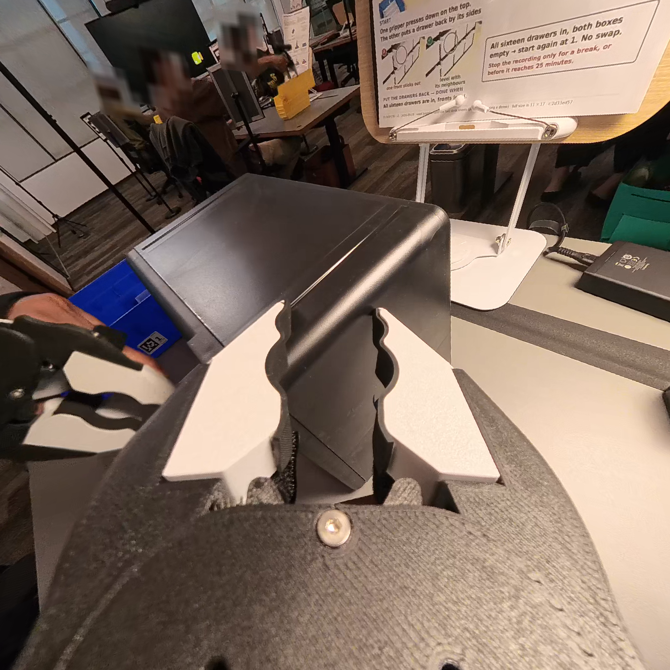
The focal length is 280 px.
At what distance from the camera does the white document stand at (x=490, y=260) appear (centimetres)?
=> 40.7
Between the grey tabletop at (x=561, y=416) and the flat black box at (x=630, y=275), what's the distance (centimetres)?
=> 17.8
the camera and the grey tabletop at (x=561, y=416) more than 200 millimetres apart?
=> yes
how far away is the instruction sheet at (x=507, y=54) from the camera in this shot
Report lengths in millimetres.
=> 275
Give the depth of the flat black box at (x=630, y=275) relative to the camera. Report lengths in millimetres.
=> 303
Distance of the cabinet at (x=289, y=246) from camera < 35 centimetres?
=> yes
